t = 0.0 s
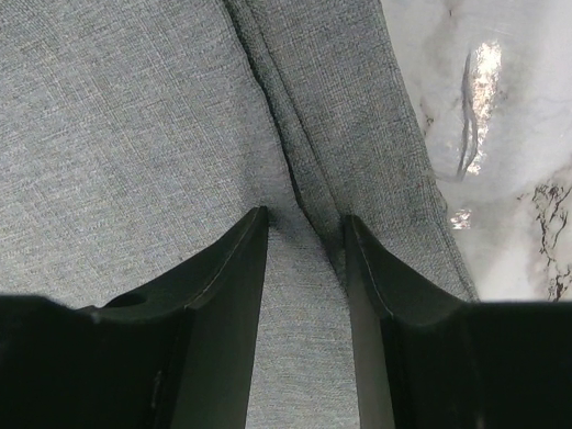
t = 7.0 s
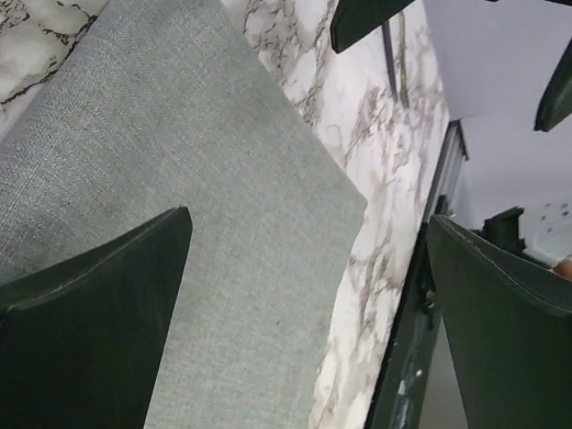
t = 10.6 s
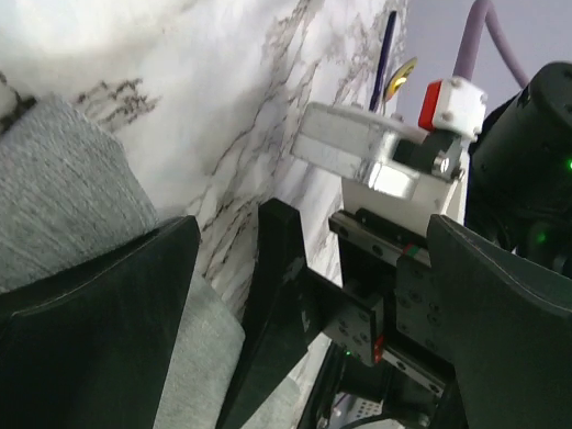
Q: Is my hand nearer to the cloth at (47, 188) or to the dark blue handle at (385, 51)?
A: cloth
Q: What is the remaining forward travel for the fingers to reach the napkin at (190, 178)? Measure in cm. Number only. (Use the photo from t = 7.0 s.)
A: 6.3
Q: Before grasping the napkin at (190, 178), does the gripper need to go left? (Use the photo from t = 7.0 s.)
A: Yes.
